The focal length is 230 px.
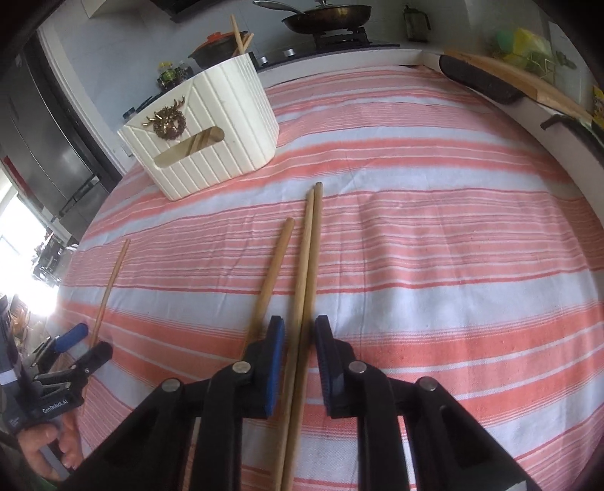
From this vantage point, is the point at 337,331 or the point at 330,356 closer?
the point at 330,356

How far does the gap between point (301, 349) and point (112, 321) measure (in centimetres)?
20.8

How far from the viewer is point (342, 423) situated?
9.3 centimetres

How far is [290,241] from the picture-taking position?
0.16 meters

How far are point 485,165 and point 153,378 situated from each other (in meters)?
0.33

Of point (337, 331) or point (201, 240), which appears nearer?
point (337, 331)

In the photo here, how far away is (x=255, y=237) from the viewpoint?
0.18 meters

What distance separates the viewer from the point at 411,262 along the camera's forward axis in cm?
12.8

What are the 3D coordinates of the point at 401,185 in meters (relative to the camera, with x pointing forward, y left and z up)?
(0.163, -0.081, 0.060)

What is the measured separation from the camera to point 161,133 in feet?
0.60

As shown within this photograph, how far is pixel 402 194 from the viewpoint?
15.8cm

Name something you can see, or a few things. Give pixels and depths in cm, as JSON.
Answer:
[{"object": "cream holder", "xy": [211, 128], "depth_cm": 19.0}, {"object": "striped counter", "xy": [453, 264], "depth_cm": 11.8}]

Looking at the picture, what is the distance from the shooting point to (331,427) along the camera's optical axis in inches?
3.65

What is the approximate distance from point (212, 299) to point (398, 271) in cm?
12.6

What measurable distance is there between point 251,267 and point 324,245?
53 mm

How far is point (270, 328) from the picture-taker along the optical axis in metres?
0.10

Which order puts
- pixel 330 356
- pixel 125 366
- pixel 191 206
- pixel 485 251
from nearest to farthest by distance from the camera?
1. pixel 330 356
2. pixel 485 251
3. pixel 125 366
4. pixel 191 206

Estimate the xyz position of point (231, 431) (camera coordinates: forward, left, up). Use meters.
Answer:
(0.047, 0.017, -0.044)
